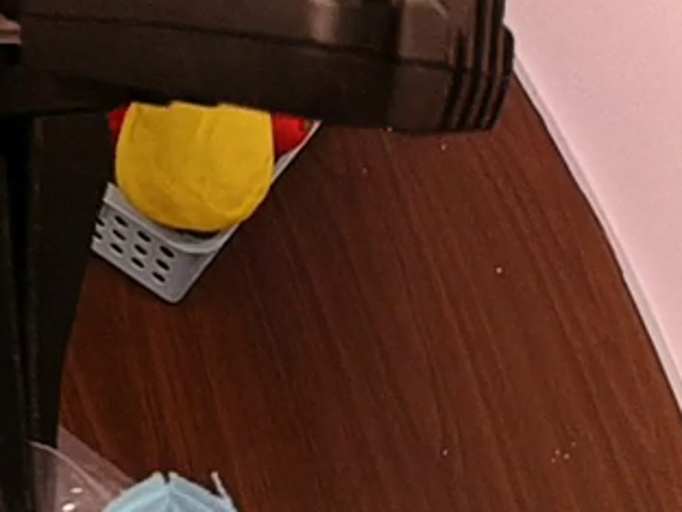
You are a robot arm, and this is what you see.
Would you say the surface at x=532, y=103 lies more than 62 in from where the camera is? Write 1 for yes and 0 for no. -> 0
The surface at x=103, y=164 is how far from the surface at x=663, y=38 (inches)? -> About 22.5 in
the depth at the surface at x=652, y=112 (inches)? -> About 23.3 in
